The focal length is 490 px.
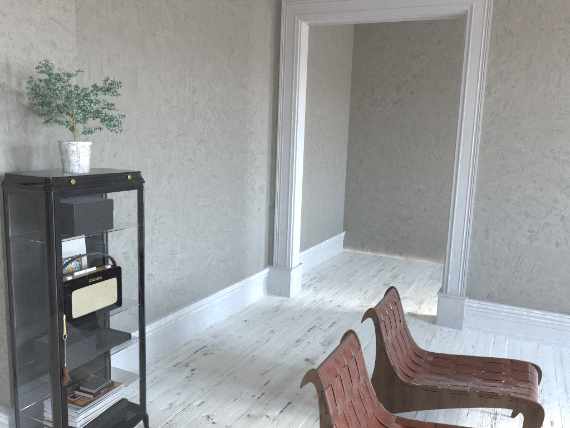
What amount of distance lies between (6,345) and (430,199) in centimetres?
550

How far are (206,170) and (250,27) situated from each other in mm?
1424

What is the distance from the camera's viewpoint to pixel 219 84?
412 cm

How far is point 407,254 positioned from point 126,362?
5.08 meters

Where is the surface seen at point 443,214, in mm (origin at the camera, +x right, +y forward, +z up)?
(1886, 6758, -4)

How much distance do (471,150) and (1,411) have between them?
148 inches

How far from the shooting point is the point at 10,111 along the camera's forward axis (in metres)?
2.28

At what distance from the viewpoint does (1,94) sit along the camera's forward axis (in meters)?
2.24

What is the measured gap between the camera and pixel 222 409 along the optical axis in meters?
3.03

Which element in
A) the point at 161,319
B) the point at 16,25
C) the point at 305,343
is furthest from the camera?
the point at 305,343

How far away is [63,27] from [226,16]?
1.86 metres

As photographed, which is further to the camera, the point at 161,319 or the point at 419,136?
the point at 419,136

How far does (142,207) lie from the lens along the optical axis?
254 centimetres

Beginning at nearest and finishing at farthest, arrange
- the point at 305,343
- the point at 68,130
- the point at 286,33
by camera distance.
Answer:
the point at 68,130 → the point at 305,343 → the point at 286,33

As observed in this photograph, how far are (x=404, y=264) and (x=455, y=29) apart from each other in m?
3.16

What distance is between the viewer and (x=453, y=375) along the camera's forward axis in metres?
2.93

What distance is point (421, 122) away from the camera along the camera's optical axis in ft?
22.1

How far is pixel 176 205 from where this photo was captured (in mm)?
3765

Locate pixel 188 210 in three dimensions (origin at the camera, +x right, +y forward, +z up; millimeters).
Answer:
(-934, 3906, 24)

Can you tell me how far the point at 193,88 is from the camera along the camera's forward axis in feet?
12.5

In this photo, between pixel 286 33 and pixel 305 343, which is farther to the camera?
pixel 286 33

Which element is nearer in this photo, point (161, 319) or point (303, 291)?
point (161, 319)

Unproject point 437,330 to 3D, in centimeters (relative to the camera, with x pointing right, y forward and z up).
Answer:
(118, 443, -104)
